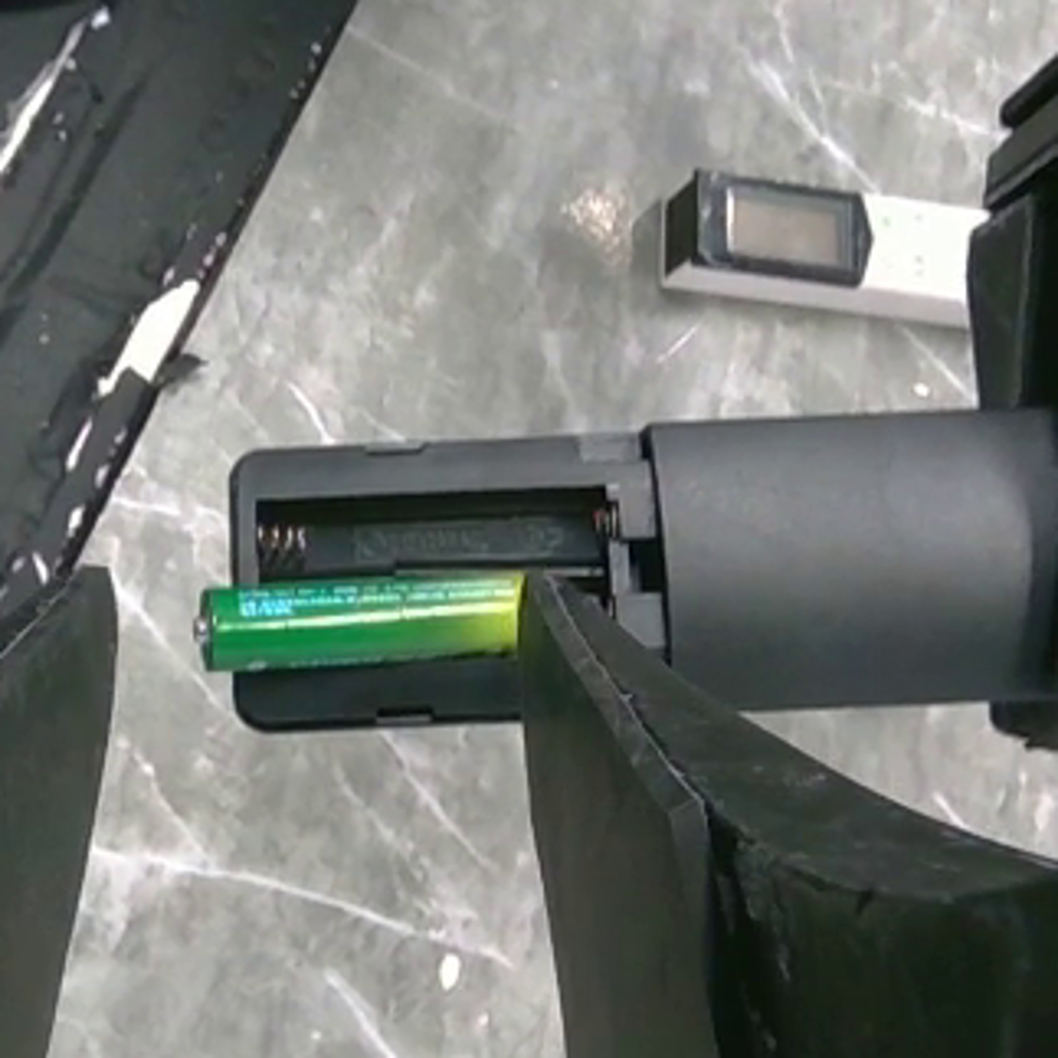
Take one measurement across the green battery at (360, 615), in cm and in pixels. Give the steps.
Real size ~ 1.1 cm
Edge pixels: (359, 581), (363, 666)
Size in pixels = sqrt((363 - 359)**2 + (666 - 581)**2) = 85 px
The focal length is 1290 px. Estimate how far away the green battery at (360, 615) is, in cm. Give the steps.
Depth = focal length * real size / size in pixels = 1290 * 1.1 / 85 = 16.7 cm
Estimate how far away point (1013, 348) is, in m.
0.185
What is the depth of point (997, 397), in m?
0.188
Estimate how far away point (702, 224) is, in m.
0.359
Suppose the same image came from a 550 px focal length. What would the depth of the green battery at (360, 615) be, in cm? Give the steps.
Depth = focal length * real size / size in pixels = 550 * 1.1 / 85 = 7.1 cm
